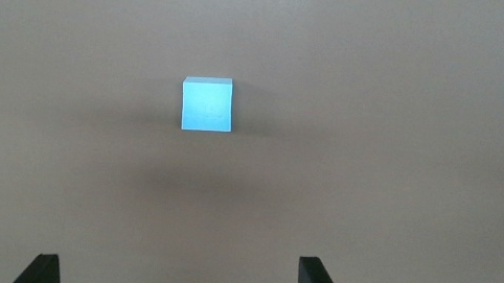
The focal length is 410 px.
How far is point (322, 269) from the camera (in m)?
0.139
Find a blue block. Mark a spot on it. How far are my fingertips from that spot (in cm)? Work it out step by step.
Where the fingertips would meet: at (180, 264), depth ≈ 16.4 cm
Blue block: at (206, 95), depth ≈ 49.7 cm
Forward = object depth - fingertip depth = 49.7 - 16.4 = 33.3 cm
Right of the fingertips ≈ 1.1 cm
Down from the fingertips ≈ -8.1 cm
Total distance = sqrt(forward^2 + right^2 + down^2) = sqrt(33.3^2 + 1.1^2 + (-8.1)^2) = 34.3 cm
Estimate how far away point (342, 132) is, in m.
0.557
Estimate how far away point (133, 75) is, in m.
0.553
